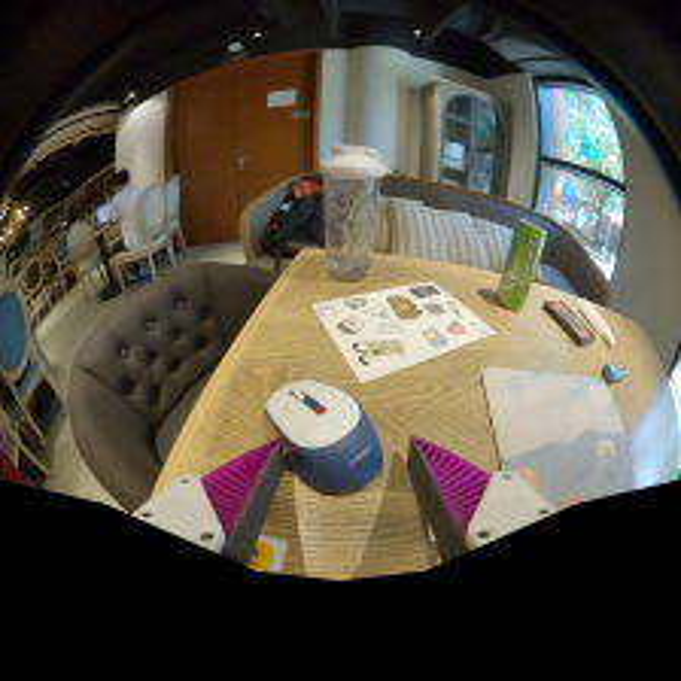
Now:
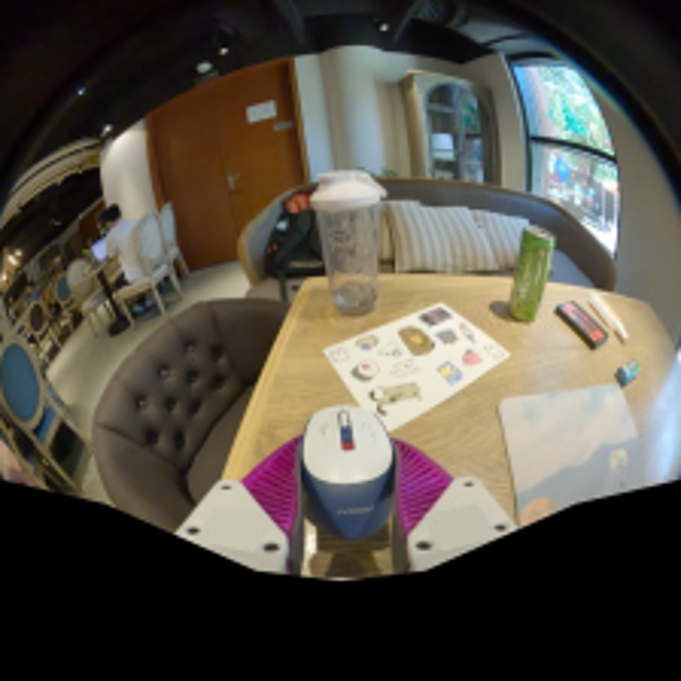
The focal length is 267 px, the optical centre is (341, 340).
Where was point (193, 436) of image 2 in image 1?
[168, 394]
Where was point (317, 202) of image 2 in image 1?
[326, 168]
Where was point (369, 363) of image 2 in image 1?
[355, 320]
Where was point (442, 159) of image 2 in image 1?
[451, 168]
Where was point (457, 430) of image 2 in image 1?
[439, 388]
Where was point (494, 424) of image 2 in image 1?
[476, 388]
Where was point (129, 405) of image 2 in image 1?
[110, 352]
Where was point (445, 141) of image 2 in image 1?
[457, 150]
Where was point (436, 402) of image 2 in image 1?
[418, 361]
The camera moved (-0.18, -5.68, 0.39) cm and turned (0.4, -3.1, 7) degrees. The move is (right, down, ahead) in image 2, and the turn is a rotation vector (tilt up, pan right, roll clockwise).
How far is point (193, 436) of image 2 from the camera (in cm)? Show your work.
Same point in image 1: (168, 394)
Lens distortion: too large to triangulate
Estimated depth ≈ 55.5 cm
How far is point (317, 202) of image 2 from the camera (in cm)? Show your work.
Same point in image 1: (326, 168)
Lens distortion: too large to triangulate
Estimated depth ≈ 31.9 cm
